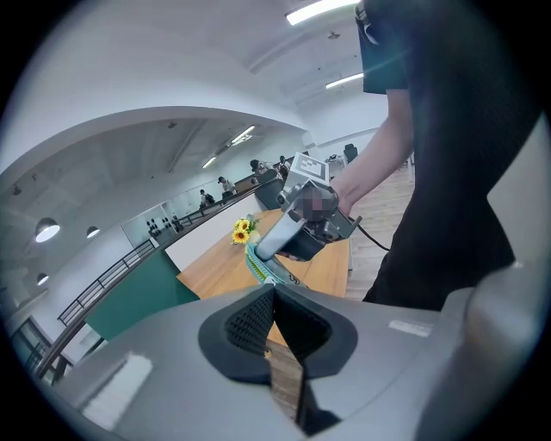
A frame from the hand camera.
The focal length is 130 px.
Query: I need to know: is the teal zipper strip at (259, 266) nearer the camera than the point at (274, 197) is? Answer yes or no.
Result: Yes
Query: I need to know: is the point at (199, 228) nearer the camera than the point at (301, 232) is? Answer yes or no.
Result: No
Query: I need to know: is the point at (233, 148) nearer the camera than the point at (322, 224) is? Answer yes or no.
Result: No
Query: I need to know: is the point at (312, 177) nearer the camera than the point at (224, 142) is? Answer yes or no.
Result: Yes
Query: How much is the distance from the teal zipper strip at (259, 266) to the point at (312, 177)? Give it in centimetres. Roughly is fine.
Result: Roughly 15 cm
